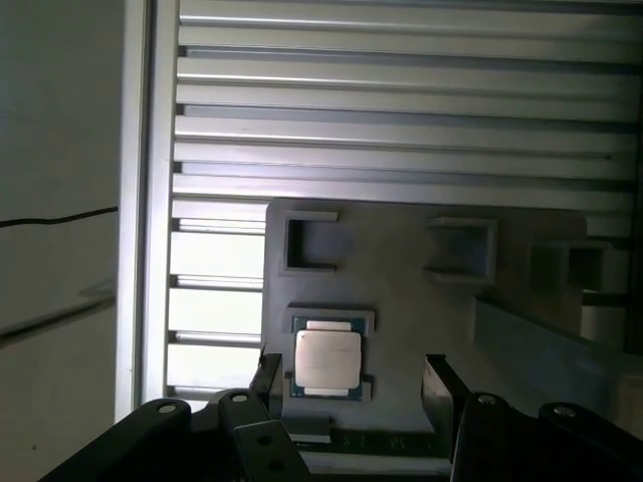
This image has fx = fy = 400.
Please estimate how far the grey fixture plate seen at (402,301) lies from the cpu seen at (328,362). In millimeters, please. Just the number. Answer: 64
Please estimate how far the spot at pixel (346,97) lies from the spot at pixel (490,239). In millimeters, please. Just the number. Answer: 134
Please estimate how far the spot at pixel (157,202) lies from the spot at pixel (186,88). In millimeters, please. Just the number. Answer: 81
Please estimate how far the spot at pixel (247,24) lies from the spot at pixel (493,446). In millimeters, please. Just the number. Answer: 283
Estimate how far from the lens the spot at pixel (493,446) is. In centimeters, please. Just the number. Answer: 8.3
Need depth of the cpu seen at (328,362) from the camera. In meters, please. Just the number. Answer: 0.255
